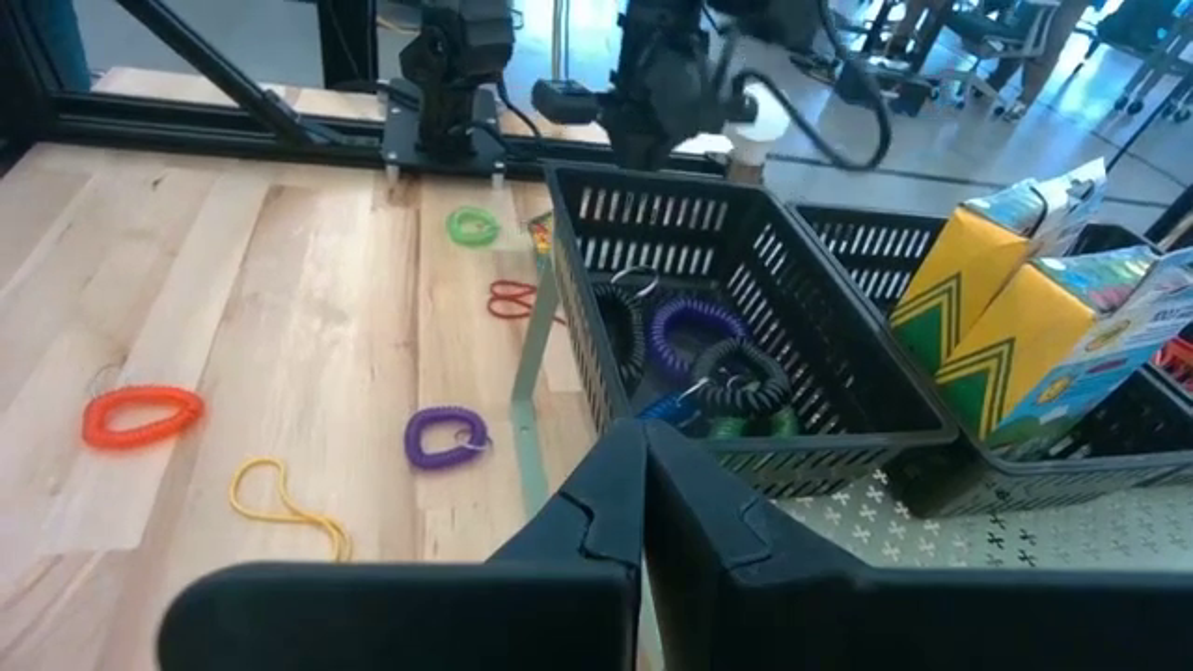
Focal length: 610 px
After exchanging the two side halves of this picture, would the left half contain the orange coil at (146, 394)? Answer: No.
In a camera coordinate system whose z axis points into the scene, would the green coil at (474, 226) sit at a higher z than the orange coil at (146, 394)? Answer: Yes.
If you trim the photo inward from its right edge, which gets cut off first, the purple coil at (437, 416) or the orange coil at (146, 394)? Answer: The purple coil.
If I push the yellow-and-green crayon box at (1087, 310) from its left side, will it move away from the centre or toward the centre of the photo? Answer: Away from the centre.
